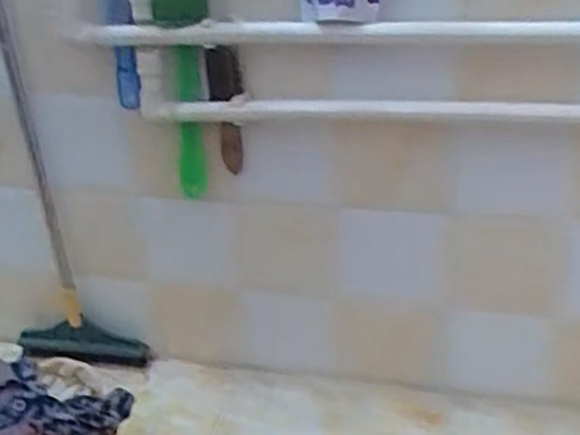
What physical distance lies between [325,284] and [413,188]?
21.5 cm

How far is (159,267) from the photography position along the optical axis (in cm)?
116.8

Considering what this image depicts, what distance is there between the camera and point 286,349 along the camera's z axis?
46.81 inches

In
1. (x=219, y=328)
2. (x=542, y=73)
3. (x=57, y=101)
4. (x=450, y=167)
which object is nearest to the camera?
(x=542, y=73)

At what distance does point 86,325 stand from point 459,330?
57.0 centimetres

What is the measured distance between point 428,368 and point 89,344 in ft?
1.72

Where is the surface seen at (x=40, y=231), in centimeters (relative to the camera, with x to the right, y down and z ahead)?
(-37.7, 2.1, 117.6)

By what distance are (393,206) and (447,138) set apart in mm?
121

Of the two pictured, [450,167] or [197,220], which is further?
[197,220]

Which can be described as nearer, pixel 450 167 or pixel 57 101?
pixel 450 167

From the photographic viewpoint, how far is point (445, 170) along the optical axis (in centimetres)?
96.9

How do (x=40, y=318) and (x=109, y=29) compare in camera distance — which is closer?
(x=109, y=29)

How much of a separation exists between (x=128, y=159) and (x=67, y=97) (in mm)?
117

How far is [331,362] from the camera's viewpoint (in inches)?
46.89

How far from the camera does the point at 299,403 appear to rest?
1145 mm

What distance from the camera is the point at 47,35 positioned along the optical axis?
101.8 cm

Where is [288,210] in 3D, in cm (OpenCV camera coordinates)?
(-0.2, -1.0, 106.0)

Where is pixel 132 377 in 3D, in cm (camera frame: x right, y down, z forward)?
(-23.7, 24.0, 117.2)

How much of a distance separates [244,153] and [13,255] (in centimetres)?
43.2

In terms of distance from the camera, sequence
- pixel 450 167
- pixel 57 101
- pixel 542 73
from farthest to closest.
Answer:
1. pixel 57 101
2. pixel 450 167
3. pixel 542 73

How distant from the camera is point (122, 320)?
1214mm

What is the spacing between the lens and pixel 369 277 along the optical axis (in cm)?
110.7

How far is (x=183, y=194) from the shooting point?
3.558 ft
